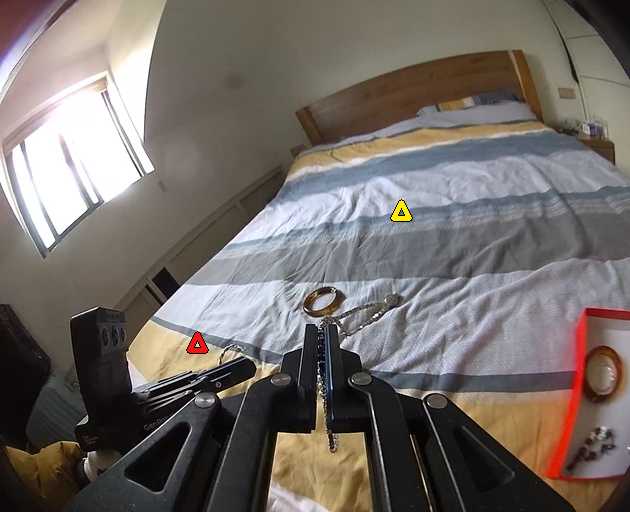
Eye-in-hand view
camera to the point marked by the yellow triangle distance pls approximately 612 millimeters
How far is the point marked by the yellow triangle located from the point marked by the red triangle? approximately 626 millimeters
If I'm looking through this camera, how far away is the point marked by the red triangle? approximately 532 millimeters
